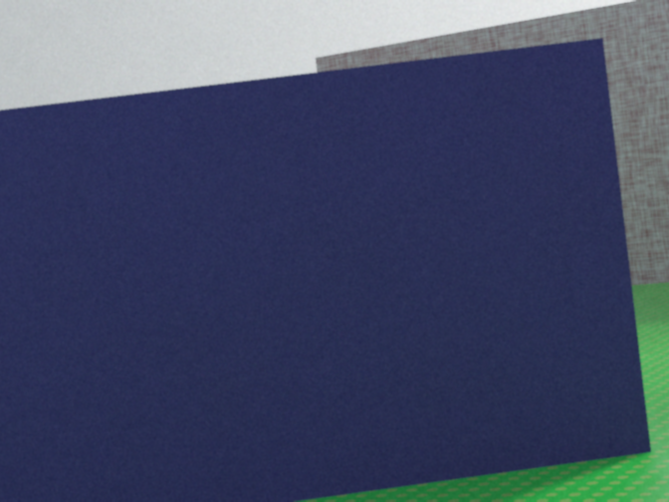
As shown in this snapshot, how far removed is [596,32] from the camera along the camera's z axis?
1.787 meters

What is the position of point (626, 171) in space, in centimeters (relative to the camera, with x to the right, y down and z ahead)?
(35.3, -9.6, 178.5)

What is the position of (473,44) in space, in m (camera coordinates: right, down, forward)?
(0.175, -0.261, 1.870)

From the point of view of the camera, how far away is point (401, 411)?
2.542 feet

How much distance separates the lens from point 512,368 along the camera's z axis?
777 millimetres

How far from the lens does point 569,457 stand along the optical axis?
0.780m

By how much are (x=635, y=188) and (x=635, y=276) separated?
10.6 centimetres

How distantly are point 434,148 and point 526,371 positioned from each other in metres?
0.126

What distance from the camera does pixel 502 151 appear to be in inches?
30.44

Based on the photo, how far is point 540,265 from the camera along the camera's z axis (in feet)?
2.546

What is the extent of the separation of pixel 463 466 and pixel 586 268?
0.123 m

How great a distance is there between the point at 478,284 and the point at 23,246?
23.6 cm

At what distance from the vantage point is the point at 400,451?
775 mm

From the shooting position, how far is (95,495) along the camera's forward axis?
2.517ft

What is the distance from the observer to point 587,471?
0.755 metres

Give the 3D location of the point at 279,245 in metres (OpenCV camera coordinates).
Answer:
(-0.029, -0.003, 0.768)

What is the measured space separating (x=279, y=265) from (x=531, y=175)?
140 mm

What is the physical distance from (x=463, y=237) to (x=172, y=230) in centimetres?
15.1
